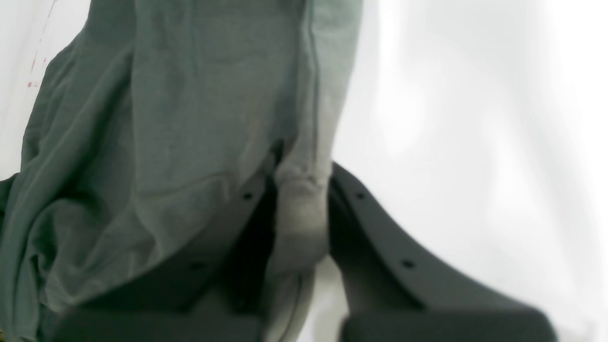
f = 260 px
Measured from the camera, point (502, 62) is 4 in away.
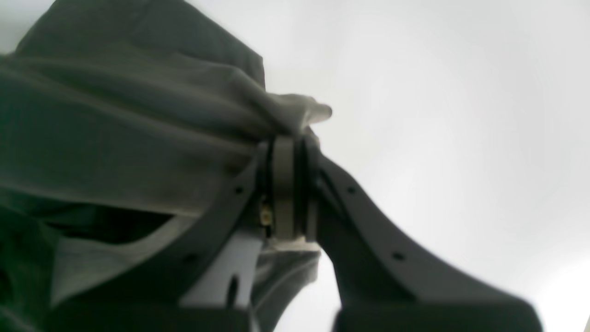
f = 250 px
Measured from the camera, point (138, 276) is 2 in away.
